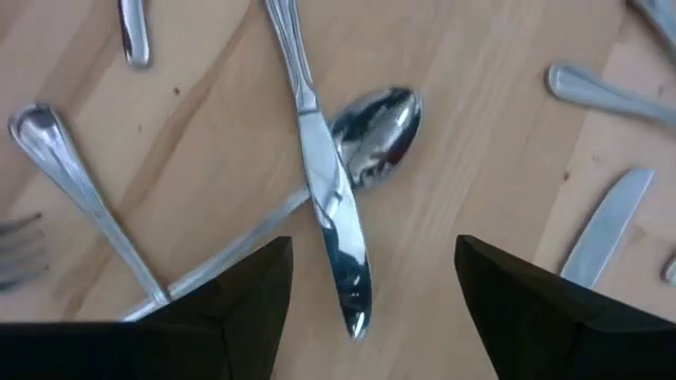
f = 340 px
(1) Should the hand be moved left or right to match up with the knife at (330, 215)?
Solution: Left
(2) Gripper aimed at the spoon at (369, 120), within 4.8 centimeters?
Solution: Yep
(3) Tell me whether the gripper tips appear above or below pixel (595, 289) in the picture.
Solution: Above
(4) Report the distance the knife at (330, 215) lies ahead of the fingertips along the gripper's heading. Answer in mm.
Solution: 40 millimeters
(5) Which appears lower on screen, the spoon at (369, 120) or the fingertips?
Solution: The fingertips
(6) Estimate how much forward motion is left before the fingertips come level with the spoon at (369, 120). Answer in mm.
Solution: 60 millimeters
